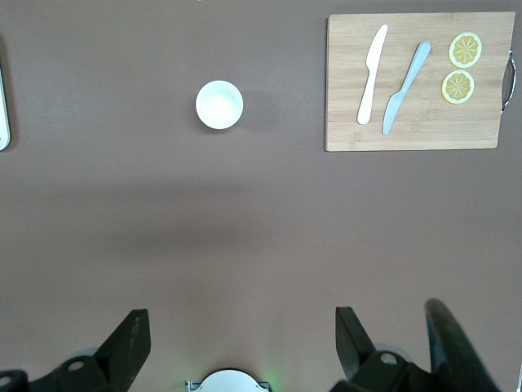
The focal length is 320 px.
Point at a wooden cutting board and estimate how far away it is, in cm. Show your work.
Position in the image: (428, 122)
Endpoints: (327, 82), (502, 80)
Size in the image = sqrt((502 - 327)^2 + (82 - 80)^2) = 175 px
True size: about 32.3 cm
Distance from the camera = focal length * true size / size in the image = 320 * 32.3 / 175 = 59.1 cm
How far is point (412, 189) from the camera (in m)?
0.621
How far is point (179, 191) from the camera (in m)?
0.617
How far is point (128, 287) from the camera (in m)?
0.655
